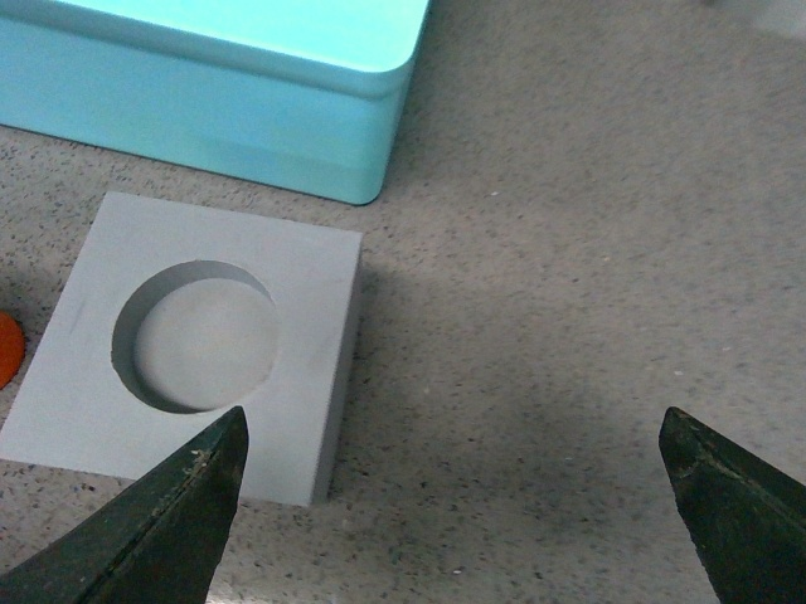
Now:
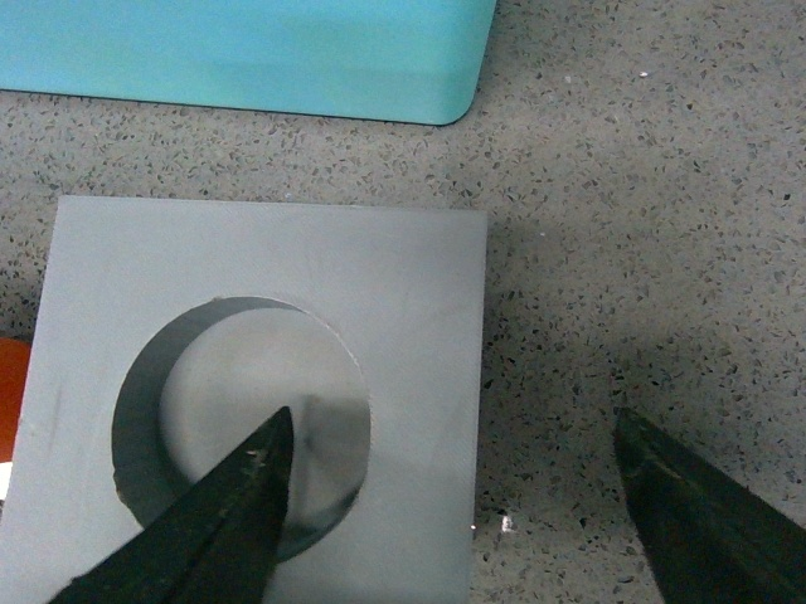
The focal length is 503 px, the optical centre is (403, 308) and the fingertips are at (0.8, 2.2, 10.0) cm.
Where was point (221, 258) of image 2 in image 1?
[203, 238]
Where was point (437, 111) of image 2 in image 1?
[354, 194]
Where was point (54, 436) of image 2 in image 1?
[74, 327]
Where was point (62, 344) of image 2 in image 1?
[91, 273]
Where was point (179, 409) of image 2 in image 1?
[153, 333]
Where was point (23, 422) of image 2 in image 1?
[54, 316]
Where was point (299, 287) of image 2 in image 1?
[249, 259]
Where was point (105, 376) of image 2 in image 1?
[115, 297]
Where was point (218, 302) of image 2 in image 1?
[197, 264]
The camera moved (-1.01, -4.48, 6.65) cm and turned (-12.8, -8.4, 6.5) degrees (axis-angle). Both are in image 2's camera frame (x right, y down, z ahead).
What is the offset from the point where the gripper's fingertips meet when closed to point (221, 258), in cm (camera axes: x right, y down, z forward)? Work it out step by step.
Match in image 1: (203, 238)
Lens distortion: small
With the camera's turn undone = (203, 238) rotated by (12.8, 8.4, -6.5) degrees = (263, 144)
Parallax in y = 144 − 258 = -114 px
Pixels from centre = 144 − 308 = -164 px
Depth = (focal length × move down − pixels from centre × move ahead) ÷ parallax = (503 × (-4.48) − (-164) × 6.65) ÷ (-114) = (-2253.44 − (-1090.6)) ÷ (-114) = -1162.84 ÷ (-114) = 10.2 cm
Right of the camera = (x − centre x) × depth ÷ focal length = (221 − 403) × 10.2 ÷ 503 = -3.7 cm
Down from the camera = (y − centre y) × depth ÷ focal length = (258 − 308) × 10.2 ÷ 503 = -1.0 cm
From the fingertips = (right, down, depth) − fingertips = (-3.7, -1.0, 10.2) − (0.8, 2.2, 10.0) = (-4.5, -3.2, 0.2) cm
If I closed now, would that point be between the fingertips? no
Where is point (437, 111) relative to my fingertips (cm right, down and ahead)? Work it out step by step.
Match in image 1: (354, 194)
Lens distortion: small
With the camera's turn undone = (354, 194) rotated by (12.8, 8.4, -6.5) degrees = (407, 71)
Parallax in y = 71 − 111 = -40 px
Pixels from centre = 71 − 308 = -237 px
Depth = (focal length × move down − pixels from centre × move ahead) ÷ parallax = (503 × (-4.48) − (-237) × 6.65) ÷ (-40) = (-2253.44 − (-1576.05)) ÷ (-40) = -677.39 ÷ (-40) = 16.9 cm
Right of the camera = (x − centre x) × depth ÷ focal length = (437 − 403) × 16.9 ÷ 503 = 1.1 cm
Down from the camera = (y − centre y) × depth ÷ focal length = (111 − 308) × 16.9 ÷ 503 = -6.6 cm
From the fingertips = (right, down, depth) − fingertips = (1.1, -6.6, 16.9) − (0.8, 2.2, 10.0) = (0.3, -8.8, 6.9) cm
If I closed now, would that point be between the fingertips? no
